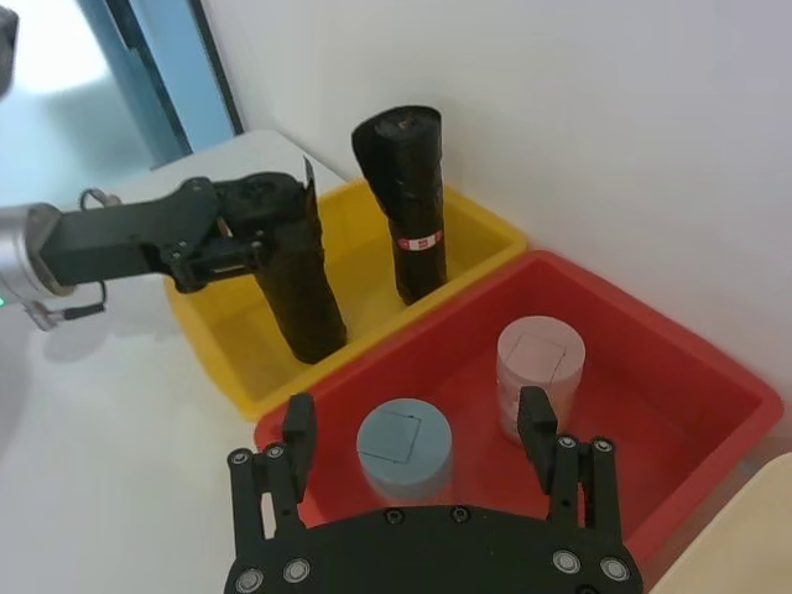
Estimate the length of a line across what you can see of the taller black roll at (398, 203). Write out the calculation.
Physical span ≈ 15.3 cm
Edge pixels: (395, 108), (402, 298)
Span in pixels = √((402 − 395)² + (298 − 108)²) = 190 px
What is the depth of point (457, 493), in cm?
30.8
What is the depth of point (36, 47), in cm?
152.0
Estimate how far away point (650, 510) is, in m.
0.28
